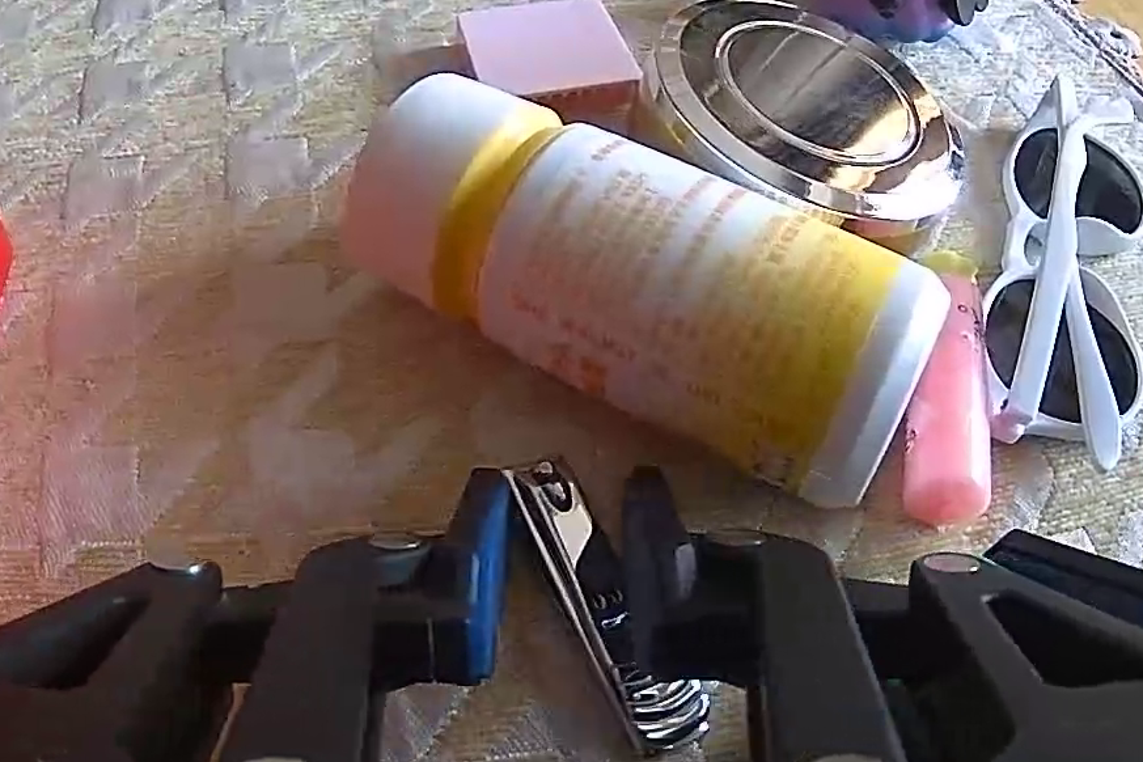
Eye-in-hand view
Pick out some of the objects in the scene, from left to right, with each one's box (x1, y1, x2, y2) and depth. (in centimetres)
- white yellow bottle: [342, 73, 948, 508], 14.7 cm
- silver nail clipper: [504, 460, 711, 755], 15.6 cm
- pink tube: [903, 271, 992, 525], 16.8 cm

